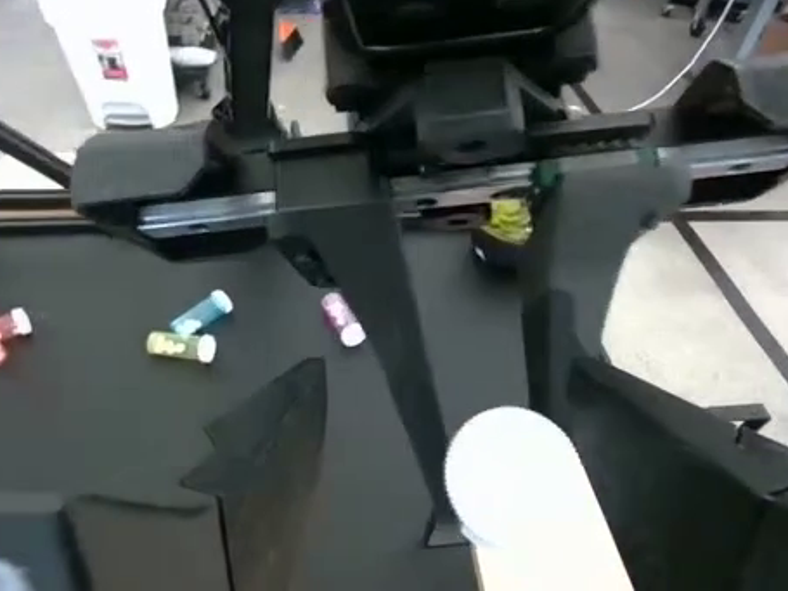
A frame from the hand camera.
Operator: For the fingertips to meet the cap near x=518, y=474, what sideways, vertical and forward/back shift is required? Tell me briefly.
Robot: Head 14 millimetres right, 16 millimetres down and 8 millimetres back.
